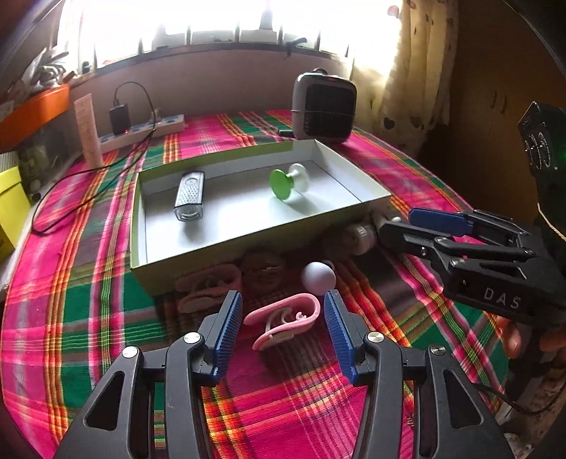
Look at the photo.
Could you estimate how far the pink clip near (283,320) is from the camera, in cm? roughly 13.0 centimetres
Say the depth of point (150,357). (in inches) roughly 2.6 inches
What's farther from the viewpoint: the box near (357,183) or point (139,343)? the box near (357,183)
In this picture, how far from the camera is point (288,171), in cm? roughly 27.7 centimetres
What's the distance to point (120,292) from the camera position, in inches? roughly 5.4 inches
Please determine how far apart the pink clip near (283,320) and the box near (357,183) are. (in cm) roughly 18.4 centimetres
